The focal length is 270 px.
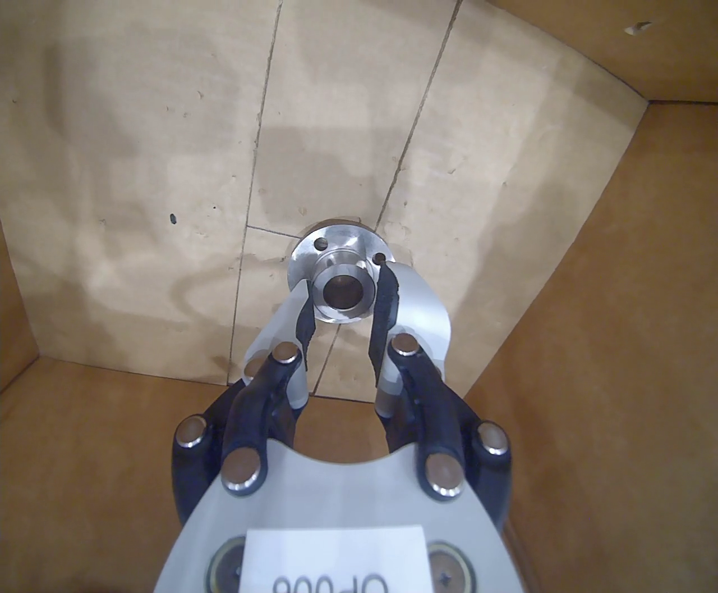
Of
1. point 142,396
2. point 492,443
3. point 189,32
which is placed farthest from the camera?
point 142,396

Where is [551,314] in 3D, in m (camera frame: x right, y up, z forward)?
(0.125, -0.018, 0.158)

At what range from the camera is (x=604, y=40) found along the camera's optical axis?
0.090m

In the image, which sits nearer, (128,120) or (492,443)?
(492,443)

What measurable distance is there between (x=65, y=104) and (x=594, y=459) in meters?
0.283

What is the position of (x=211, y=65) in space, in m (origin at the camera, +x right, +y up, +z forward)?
(-0.053, 0.086, 0.100)

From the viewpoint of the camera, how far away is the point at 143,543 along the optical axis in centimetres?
11.0

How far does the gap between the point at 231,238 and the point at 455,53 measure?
0.426ft

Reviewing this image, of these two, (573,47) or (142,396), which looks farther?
(142,396)

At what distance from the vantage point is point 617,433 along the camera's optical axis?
112 millimetres

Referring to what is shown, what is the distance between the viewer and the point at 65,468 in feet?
0.399

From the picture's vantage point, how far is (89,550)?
0.102 metres

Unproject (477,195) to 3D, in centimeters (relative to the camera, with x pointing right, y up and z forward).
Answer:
(6.7, 4.6, 13.7)

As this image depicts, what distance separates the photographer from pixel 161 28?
92 millimetres

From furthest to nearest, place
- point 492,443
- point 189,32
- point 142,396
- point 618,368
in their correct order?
point 142,396 > point 618,368 > point 189,32 > point 492,443

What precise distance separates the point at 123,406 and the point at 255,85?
18.7 centimetres

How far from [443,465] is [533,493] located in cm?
14.7

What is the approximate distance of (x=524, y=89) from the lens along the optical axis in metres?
0.116

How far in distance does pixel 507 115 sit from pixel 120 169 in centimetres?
17.6

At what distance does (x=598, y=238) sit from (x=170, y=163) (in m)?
0.218

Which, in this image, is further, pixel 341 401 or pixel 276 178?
pixel 341 401

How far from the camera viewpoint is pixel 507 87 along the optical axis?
115 millimetres

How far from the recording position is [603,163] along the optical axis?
134 millimetres
